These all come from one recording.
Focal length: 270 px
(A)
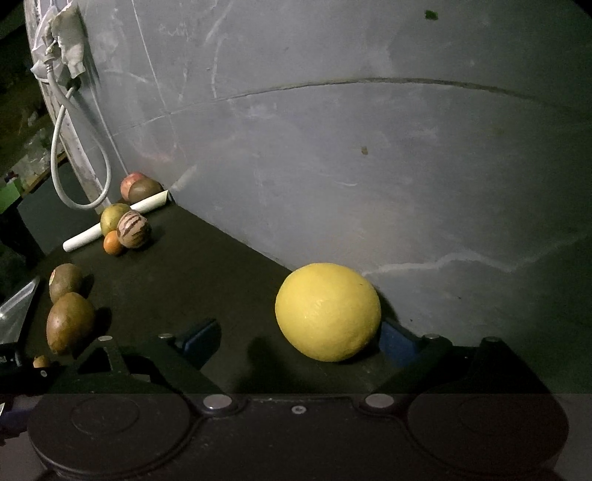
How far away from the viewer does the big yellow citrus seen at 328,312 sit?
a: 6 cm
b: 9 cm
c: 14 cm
c
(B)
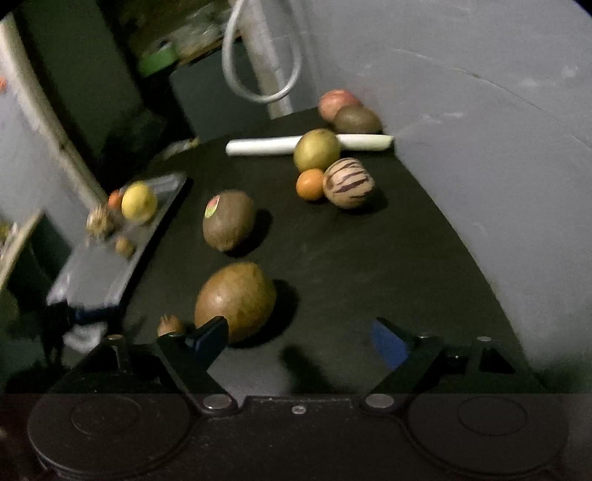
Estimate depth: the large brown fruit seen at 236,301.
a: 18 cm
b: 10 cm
a
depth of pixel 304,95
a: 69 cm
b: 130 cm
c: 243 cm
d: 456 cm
a
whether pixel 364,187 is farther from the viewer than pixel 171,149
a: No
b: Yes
a
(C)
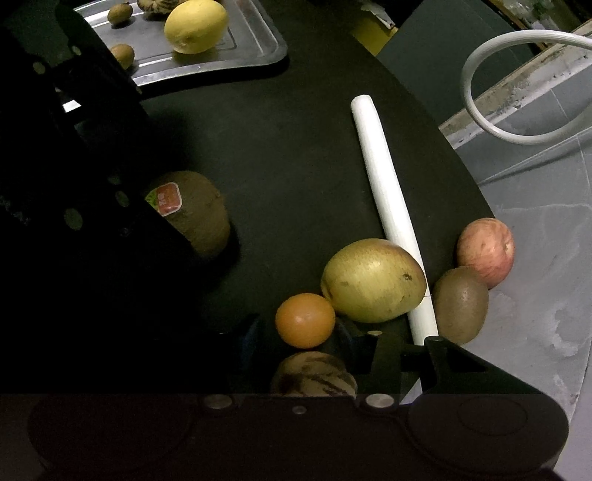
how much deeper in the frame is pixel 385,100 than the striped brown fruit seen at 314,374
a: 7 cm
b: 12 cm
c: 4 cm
b
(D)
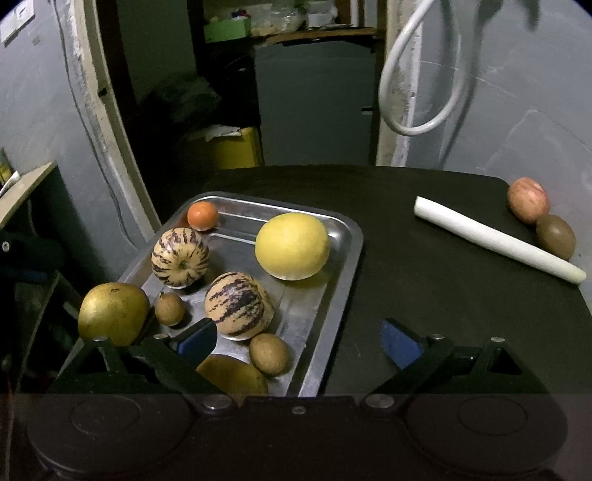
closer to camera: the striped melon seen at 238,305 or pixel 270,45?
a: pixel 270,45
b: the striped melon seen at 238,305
b
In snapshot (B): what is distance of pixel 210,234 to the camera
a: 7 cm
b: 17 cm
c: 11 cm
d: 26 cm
d
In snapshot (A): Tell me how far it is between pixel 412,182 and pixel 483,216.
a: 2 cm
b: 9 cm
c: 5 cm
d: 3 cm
d
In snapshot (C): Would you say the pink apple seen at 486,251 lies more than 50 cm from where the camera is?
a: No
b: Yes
a
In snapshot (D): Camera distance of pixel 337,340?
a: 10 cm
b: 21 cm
b
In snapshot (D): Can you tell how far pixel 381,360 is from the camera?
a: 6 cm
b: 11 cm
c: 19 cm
c
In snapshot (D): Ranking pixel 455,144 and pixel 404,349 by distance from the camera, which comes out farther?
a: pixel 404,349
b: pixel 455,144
b
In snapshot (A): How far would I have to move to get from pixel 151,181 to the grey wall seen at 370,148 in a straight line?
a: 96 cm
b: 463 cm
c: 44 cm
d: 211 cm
c
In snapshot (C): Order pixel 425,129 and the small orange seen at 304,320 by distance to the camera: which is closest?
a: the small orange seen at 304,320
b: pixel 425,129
a
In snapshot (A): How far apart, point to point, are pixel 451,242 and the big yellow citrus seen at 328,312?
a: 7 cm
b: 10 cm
a
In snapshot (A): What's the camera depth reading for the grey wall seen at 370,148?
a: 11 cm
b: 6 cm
a
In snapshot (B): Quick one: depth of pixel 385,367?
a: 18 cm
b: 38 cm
a
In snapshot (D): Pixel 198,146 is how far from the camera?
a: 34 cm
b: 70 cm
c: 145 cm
c
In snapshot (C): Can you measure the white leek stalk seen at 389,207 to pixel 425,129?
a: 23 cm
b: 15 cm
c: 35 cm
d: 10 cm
b
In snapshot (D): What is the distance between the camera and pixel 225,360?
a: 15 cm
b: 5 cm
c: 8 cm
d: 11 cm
a
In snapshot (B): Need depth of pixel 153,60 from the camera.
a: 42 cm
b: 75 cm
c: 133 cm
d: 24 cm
c
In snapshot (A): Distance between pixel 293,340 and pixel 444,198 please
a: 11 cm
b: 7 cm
a
